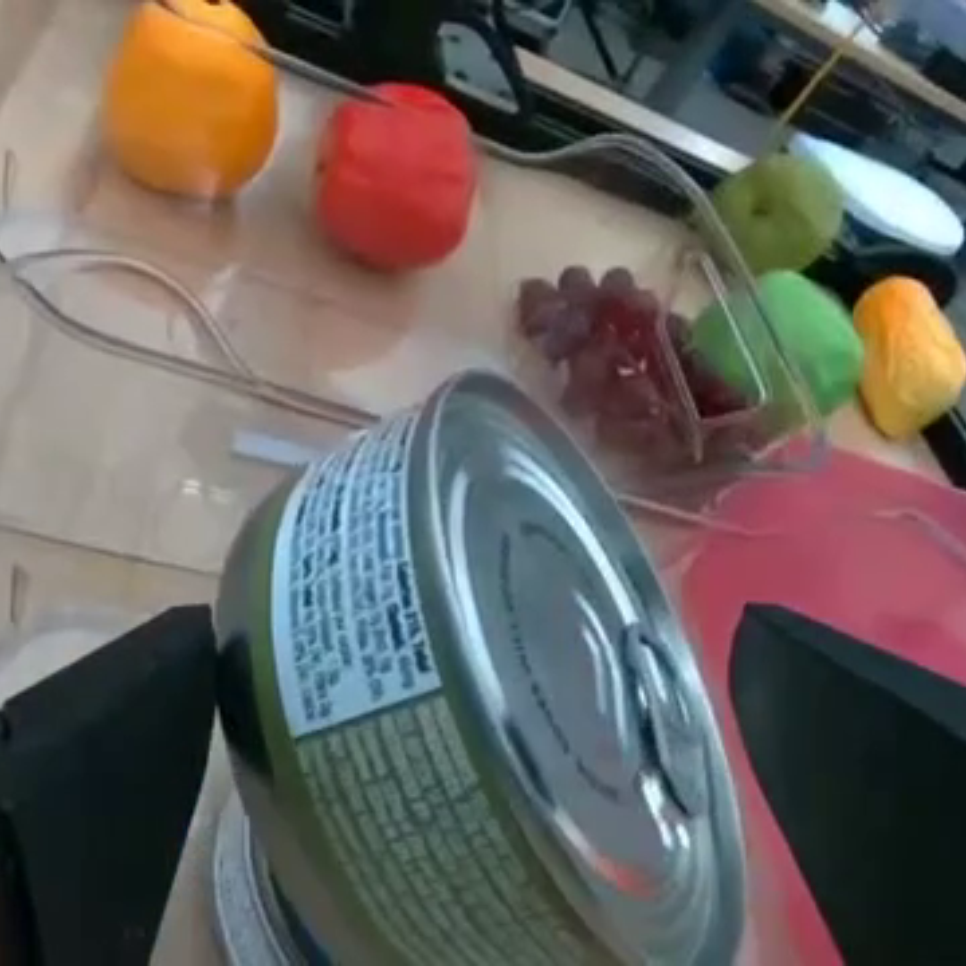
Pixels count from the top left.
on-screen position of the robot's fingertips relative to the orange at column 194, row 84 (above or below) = Below.
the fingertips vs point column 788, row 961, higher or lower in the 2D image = Higher.
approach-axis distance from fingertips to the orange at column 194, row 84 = 26.0 cm.
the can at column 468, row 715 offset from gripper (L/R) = Left 0.3 cm.
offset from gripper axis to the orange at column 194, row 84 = Left 8.3 cm, then up 8.2 cm.
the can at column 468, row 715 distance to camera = 8.1 cm.
